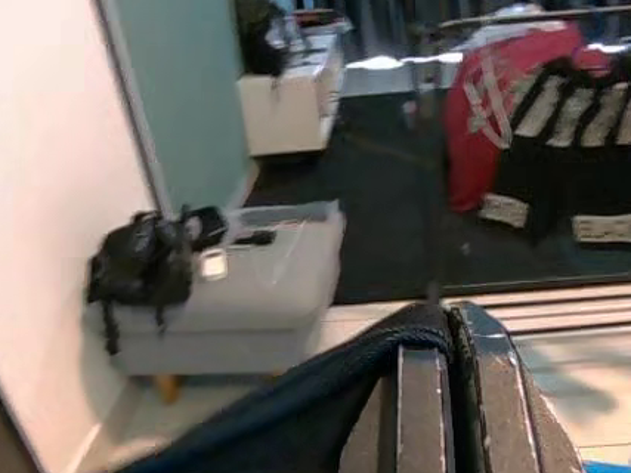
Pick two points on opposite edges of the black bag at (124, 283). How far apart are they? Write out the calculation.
True size ≈ 19.4 cm
Opposite edges: (88, 289), (193, 273)
Size in pixels = √((193 - 88)² + (289 - 273)²) = 106 px
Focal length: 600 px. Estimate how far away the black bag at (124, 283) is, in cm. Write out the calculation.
Distance from the camera = focal length × true size / size in pixels = 600 × 19.4 / 106 = 109.8 cm
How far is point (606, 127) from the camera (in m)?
1.107
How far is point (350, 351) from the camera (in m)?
0.098
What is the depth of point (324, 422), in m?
0.097
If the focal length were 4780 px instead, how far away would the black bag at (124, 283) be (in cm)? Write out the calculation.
Distance from the camera = focal length × true size / size in pixels = 4780 × 19.4 / 106 = 874.8 cm
